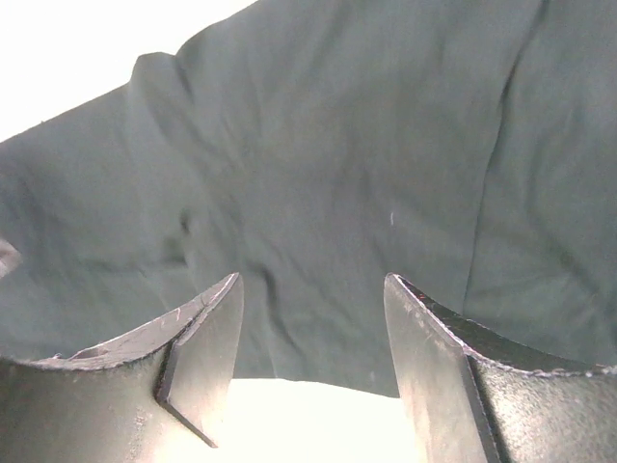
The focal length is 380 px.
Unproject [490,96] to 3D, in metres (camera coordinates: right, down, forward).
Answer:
(0.093, -0.075, 0.200)

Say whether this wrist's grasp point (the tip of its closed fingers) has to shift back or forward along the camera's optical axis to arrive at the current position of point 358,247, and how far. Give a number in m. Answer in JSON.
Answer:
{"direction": "forward", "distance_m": 0.100}

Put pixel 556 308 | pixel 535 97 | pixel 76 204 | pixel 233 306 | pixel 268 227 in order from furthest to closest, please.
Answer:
pixel 76 204 → pixel 268 227 → pixel 556 308 → pixel 535 97 → pixel 233 306

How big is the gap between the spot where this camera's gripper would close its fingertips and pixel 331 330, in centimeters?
13.5

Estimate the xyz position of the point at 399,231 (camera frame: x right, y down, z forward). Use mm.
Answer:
(52, -4, 237)

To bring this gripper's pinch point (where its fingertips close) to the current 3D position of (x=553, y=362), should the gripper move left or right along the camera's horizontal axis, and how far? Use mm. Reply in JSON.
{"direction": "right", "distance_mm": 42}

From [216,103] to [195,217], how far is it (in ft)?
0.280

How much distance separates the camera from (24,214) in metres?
0.353

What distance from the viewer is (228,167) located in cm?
26.5

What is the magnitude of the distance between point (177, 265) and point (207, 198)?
6.7cm

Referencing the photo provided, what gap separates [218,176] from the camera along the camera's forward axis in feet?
0.887

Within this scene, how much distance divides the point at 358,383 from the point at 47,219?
1.019 feet

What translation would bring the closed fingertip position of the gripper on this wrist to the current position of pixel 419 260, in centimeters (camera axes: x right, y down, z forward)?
(6.6, -0.3, 8.9)

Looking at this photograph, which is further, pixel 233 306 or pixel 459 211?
pixel 459 211

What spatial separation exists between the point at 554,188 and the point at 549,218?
0.017 metres

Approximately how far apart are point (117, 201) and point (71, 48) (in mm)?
117

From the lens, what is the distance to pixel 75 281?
35.5cm

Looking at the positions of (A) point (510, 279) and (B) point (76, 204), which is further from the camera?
(B) point (76, 204)

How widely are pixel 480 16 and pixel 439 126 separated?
5.7cm

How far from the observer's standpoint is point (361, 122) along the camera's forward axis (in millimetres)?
227

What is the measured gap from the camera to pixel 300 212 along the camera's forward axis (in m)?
0.257

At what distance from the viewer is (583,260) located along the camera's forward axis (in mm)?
207

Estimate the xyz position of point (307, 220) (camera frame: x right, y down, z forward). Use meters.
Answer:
(-0.006, -0.012, 0.257)

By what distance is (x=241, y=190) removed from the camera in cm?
26.7

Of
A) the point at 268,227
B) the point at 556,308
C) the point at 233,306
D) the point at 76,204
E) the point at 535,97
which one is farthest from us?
the point at 76,204

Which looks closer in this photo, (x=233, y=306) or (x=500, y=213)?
(x=233, y=306)

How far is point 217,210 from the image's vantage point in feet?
0.914
